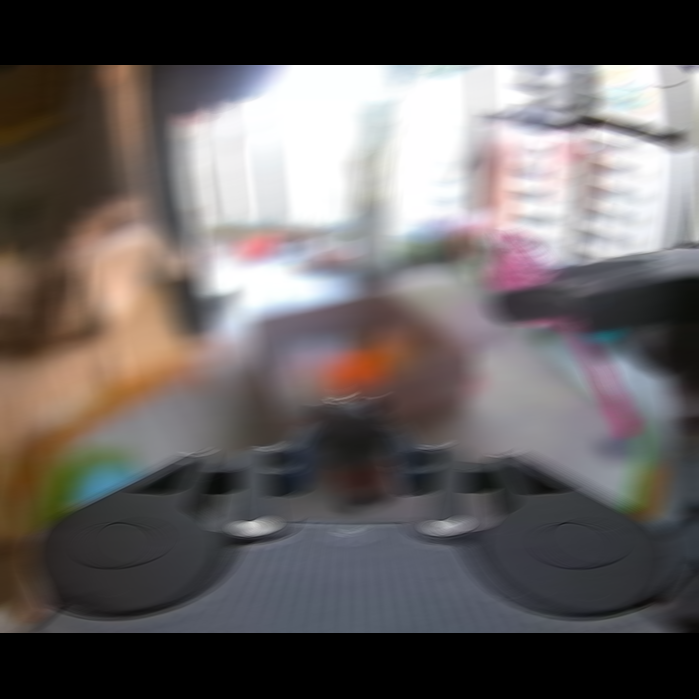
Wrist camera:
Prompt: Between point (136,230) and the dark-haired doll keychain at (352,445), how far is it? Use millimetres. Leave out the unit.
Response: 1119

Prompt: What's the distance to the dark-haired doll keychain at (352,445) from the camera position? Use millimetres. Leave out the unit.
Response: 137

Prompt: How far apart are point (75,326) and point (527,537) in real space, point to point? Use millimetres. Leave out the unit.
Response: 953

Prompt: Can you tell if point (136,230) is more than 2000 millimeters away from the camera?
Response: No.

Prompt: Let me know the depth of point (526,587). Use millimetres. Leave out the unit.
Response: 39

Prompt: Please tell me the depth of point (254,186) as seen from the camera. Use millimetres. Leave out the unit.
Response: 2982

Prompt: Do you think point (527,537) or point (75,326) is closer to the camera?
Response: point (527,537)

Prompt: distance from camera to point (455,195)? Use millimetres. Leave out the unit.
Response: 1938

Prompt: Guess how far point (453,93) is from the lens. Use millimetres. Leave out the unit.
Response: 1497

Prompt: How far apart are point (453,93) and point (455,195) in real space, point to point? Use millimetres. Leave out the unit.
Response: 730

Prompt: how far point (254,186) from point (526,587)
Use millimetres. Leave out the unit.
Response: 3585

